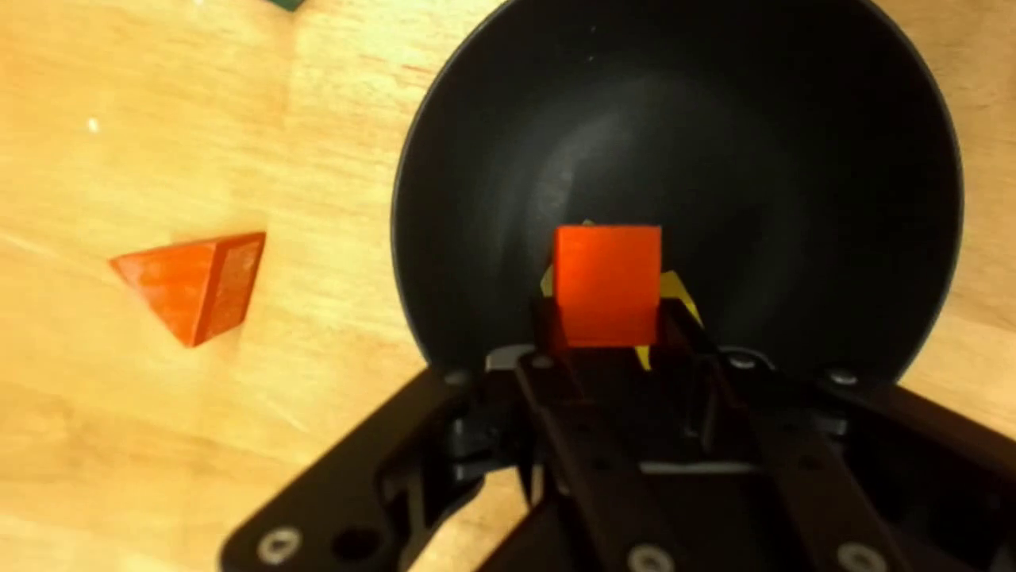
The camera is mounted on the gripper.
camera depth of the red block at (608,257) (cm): 16.1
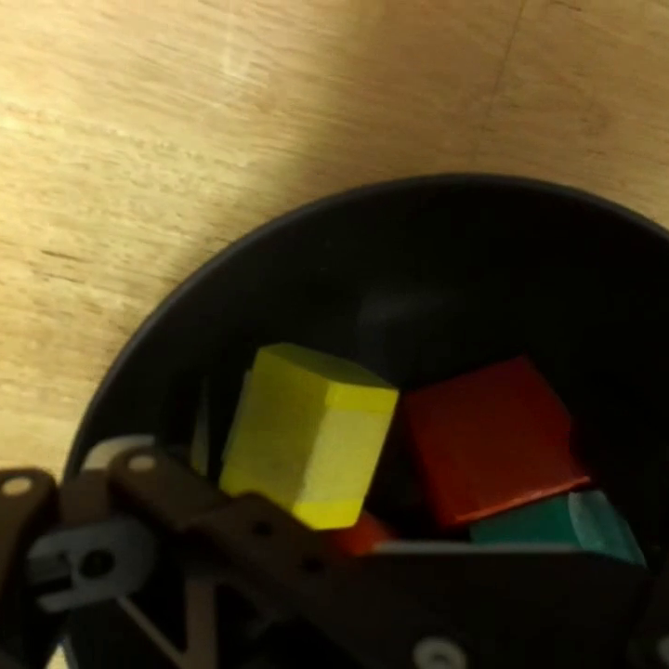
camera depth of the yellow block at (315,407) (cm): 16.2
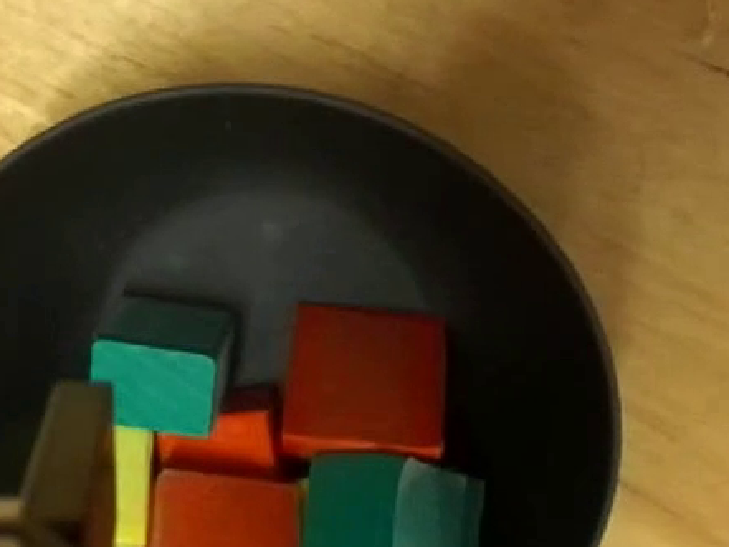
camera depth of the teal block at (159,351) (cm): 30.3
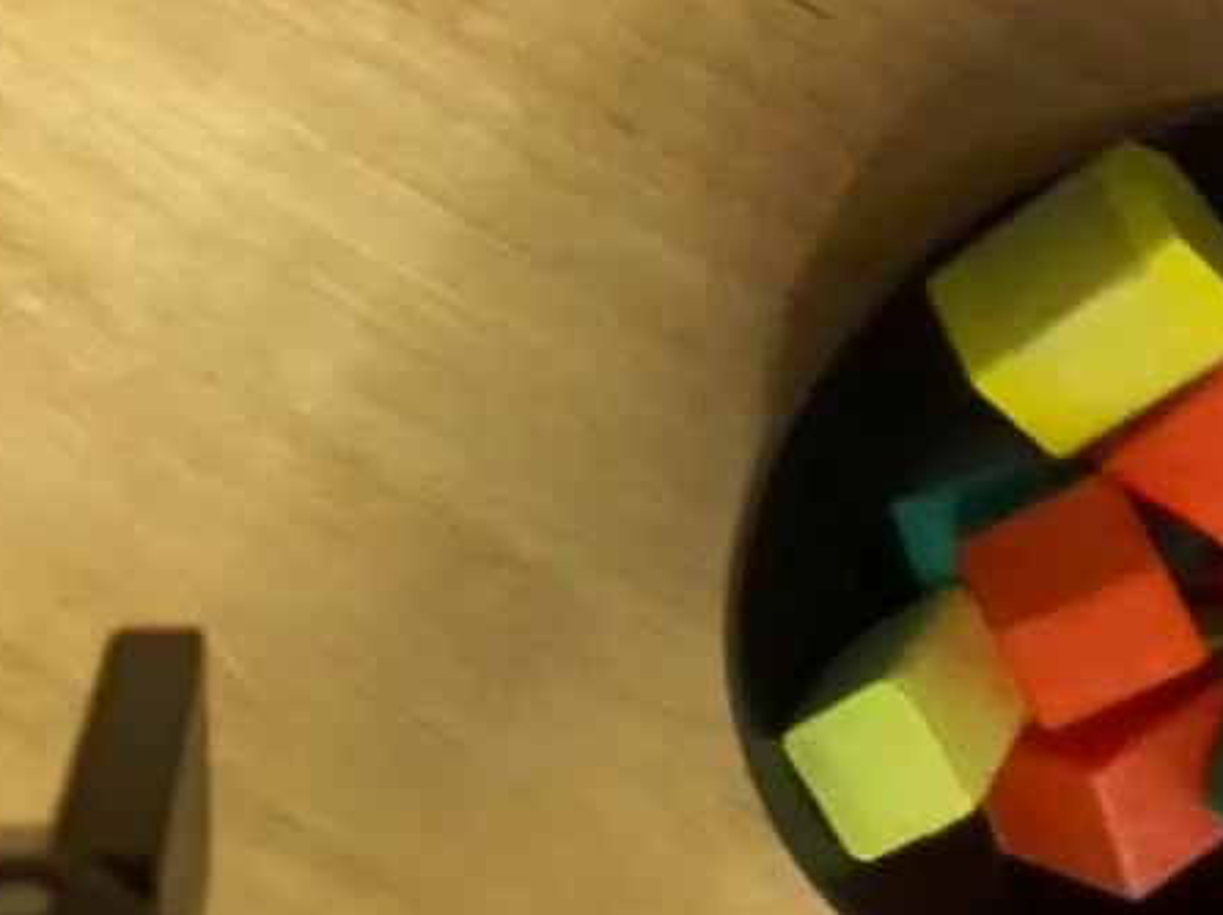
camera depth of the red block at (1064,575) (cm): 33.7
